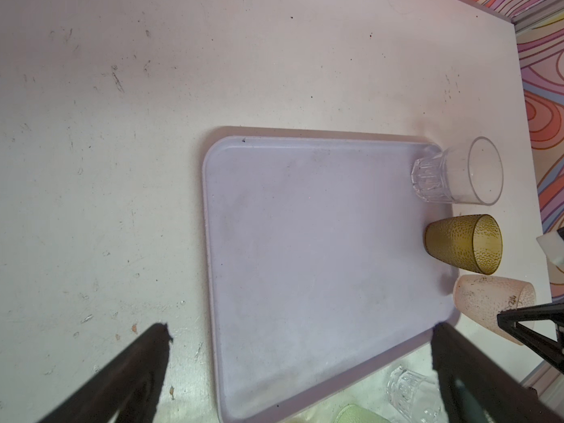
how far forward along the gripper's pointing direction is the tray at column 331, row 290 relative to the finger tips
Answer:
17.3 cm
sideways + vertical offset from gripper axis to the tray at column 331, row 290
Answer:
right by 3.9 cm and down by 16.0 cm
